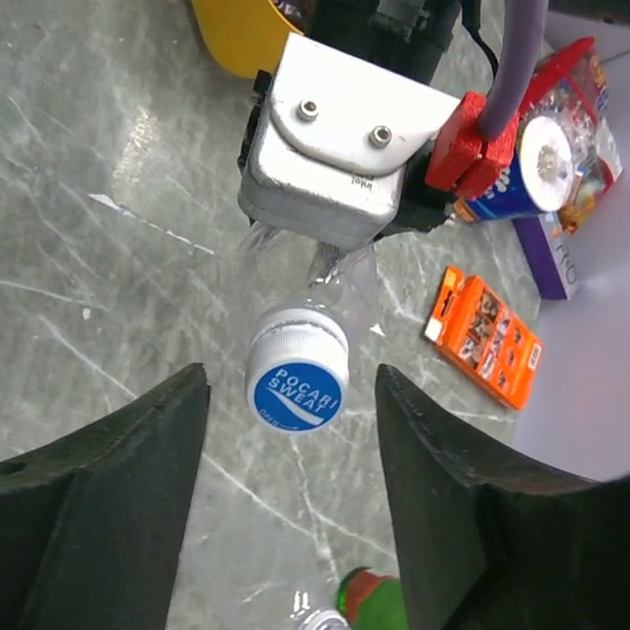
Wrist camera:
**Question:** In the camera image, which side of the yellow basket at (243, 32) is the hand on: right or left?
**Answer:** right

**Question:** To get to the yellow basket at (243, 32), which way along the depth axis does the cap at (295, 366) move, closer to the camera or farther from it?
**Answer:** farther

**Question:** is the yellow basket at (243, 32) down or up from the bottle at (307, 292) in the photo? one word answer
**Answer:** up

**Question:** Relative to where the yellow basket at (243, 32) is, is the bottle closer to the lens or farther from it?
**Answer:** closer

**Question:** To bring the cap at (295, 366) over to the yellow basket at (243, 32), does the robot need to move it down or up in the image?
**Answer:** up

